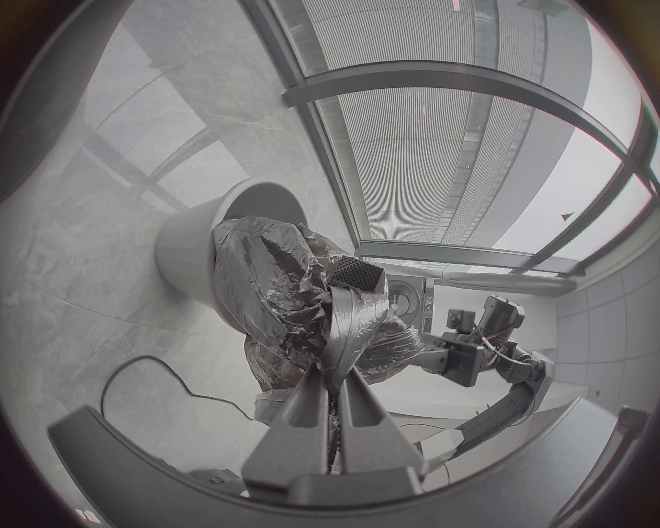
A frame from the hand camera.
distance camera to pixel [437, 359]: 189mm
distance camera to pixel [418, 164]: 759mm
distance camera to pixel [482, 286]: 1449mm
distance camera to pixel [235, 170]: 393mm
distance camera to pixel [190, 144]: 265mm
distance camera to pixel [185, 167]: 271mm
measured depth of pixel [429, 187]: 871mm
